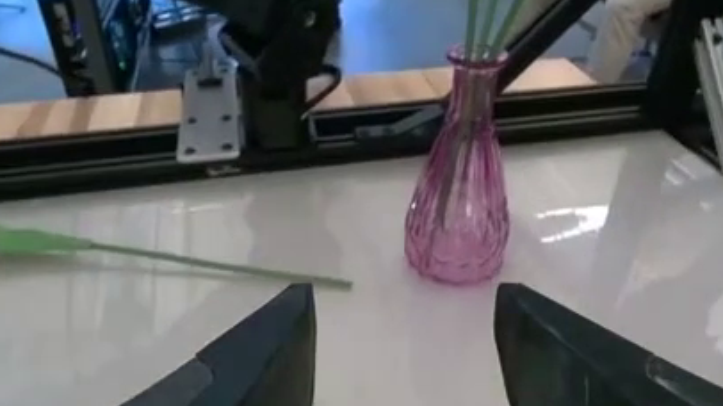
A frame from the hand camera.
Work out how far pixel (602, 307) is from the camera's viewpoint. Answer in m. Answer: 0.358 m
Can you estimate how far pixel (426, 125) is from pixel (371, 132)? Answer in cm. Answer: 4.9 cm
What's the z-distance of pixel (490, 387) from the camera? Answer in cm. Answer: 31.0 cm
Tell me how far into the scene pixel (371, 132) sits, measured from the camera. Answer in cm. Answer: 49.7 cm
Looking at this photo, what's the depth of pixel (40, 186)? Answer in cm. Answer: 44.6 cm
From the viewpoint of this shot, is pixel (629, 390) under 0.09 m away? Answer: yes
